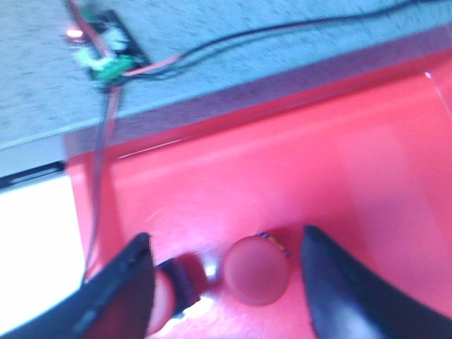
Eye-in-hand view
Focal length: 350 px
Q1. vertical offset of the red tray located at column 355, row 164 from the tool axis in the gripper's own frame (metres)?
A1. Move 0.029 m down.

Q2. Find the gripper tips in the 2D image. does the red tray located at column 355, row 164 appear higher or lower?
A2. In the 2D image, the red tray located at column 355, row 164 appears higher than the gripper tips.

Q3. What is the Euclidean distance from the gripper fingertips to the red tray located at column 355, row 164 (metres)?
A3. 0.195 m away.

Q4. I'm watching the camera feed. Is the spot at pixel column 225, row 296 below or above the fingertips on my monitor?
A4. The spot at pixel column 225, row 296 appears below the fingertips in the shot.

